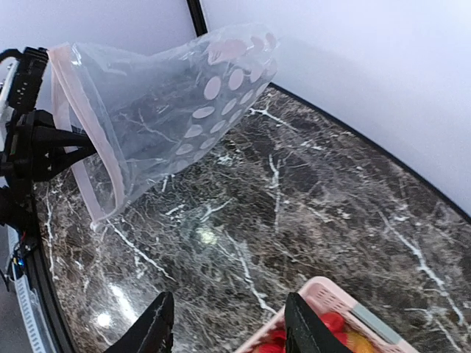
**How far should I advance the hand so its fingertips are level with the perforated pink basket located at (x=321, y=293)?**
138 mm

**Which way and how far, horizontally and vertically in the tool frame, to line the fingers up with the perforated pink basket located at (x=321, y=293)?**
right 122 mm, down 180 mm

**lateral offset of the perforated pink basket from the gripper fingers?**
right 122 mm

